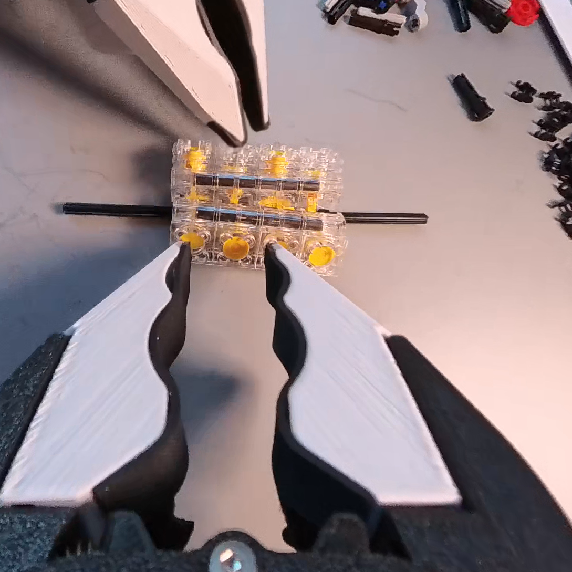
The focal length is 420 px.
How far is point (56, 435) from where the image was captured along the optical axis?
6.7 cm

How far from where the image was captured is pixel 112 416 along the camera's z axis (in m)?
0.072

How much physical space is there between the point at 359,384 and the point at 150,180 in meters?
0.131

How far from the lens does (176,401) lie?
77mm

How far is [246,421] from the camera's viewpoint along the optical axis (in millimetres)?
163

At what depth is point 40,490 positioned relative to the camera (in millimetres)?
59

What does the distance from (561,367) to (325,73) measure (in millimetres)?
166

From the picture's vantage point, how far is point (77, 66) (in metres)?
0.176

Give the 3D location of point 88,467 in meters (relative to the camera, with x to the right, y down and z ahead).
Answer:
(-0.032, 0.029, 0.063)

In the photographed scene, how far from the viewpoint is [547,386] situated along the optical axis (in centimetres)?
19.4

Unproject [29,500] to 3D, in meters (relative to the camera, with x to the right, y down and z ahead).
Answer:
(-0.038, 0.032, 0.058)

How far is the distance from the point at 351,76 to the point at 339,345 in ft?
0.517

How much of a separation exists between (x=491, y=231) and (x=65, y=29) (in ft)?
0.690

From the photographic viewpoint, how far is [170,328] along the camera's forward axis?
3.92 inches

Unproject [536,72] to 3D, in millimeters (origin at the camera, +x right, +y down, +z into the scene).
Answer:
(120, -105, 229)

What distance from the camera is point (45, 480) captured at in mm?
60
